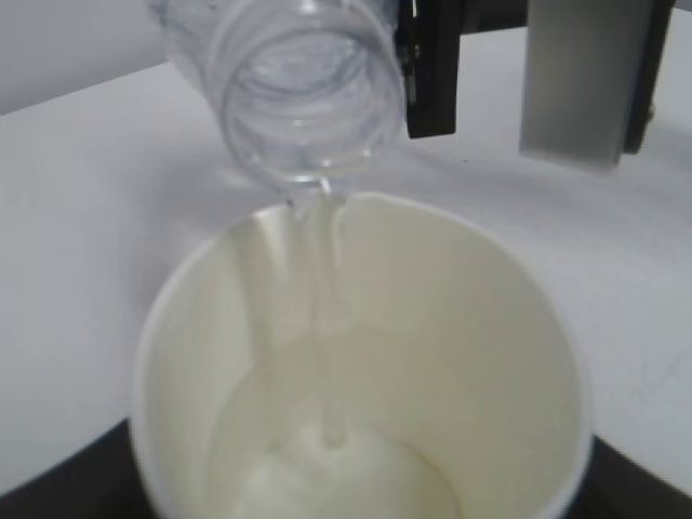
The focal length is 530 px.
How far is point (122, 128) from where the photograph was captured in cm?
33.8

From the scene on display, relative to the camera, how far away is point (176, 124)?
343 mm

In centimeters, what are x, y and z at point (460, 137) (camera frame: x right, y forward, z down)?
(7.3, 34.1, -6.7)

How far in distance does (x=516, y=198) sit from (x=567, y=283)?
6.6 centimetres

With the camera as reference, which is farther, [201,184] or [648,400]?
[201,184]

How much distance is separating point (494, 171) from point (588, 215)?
0.190 feet

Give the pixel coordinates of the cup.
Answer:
(508, 324)

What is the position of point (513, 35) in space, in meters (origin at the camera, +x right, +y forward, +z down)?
(0.150, 0.481, -0.186)

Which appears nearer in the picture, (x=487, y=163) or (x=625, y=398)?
(x=625, y=398)

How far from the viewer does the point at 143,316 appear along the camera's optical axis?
22.2cm

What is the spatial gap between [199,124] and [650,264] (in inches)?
10.60

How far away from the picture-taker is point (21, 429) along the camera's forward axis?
18.2 centimetres

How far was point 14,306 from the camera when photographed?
0.735 ft

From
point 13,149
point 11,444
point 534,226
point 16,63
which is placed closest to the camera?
point 11,444

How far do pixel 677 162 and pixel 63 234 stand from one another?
0.35 metres

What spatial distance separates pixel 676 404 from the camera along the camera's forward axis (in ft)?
0.65

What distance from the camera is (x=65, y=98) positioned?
365 millimetres

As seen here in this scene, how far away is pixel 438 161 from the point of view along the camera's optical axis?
1.048 ft
